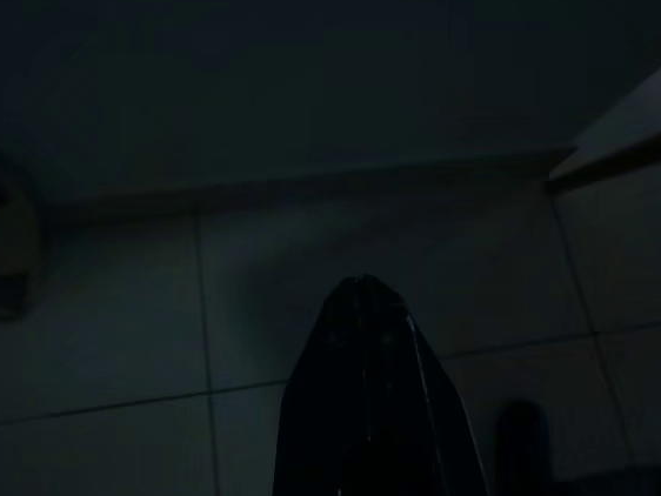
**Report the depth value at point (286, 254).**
Around 76.1 centimetres.

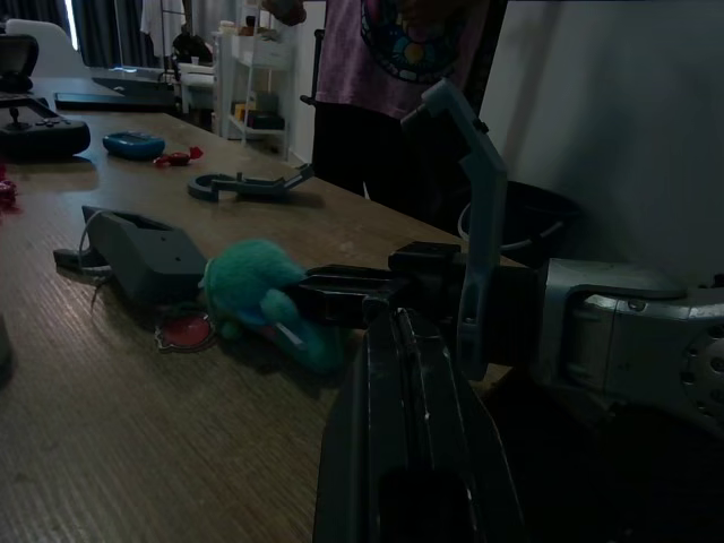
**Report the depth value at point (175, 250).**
Around 32.7 centimetres.

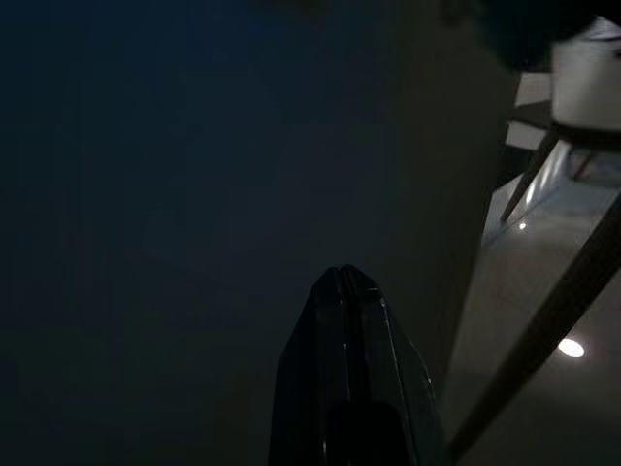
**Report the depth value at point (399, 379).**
Around 7.1 centimetres.

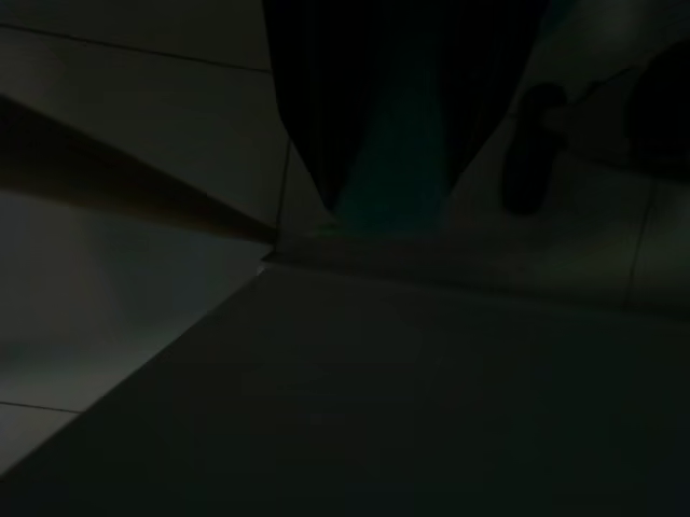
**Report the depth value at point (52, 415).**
Around 74.5 centimetres.

